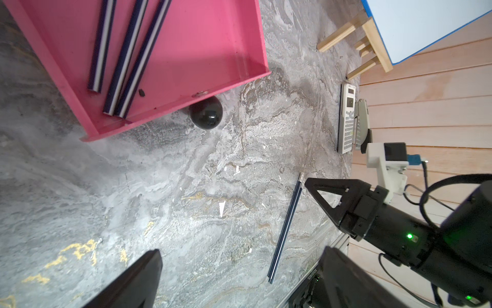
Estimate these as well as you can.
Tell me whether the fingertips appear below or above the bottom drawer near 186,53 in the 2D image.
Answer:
In the 2D image, the fingertips are below the bottom drawer near 186,53.
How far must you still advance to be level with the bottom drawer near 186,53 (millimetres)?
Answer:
115 mm forward.
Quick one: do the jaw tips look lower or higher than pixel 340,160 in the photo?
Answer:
The jaw tips are lower in the photo.
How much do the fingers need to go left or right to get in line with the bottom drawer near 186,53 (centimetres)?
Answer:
Around 4.9 cm to the left.
